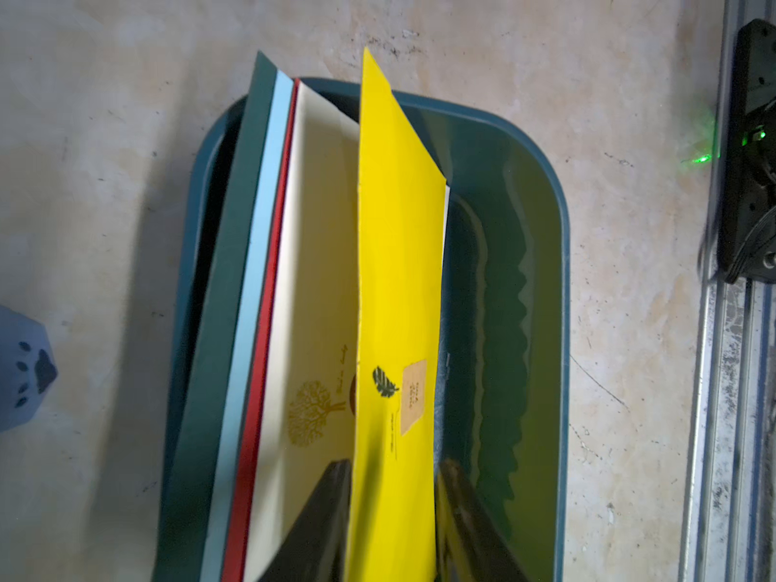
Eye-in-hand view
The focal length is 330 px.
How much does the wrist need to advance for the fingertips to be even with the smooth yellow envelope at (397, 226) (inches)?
The forward distance from the fingertips along the gripper's axis to the smooth yellow envelope at (397, 226) is 1.3 in.

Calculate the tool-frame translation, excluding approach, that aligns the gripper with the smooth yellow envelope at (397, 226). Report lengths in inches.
Before approaching the smooth yellow envelope at (397, 226), the arm must first move 0.0 in to the left and 2.4 in up.

